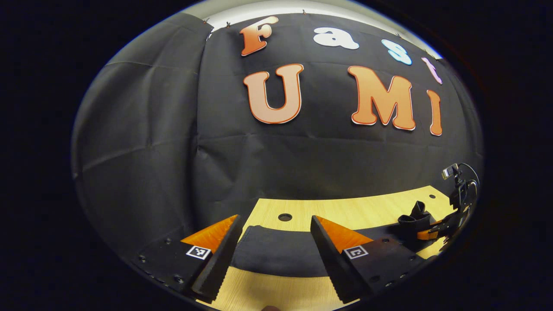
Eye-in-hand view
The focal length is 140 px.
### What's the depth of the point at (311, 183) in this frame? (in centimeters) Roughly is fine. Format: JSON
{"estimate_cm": 54}

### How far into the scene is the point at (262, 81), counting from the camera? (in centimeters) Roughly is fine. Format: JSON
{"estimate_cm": 47}

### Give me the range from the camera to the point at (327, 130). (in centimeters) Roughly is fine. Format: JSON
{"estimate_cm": 48}

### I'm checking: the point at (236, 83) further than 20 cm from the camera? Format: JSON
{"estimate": true}

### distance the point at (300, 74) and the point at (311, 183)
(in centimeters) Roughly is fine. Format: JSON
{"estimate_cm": 50}

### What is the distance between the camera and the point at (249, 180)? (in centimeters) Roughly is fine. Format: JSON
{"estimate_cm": 59}

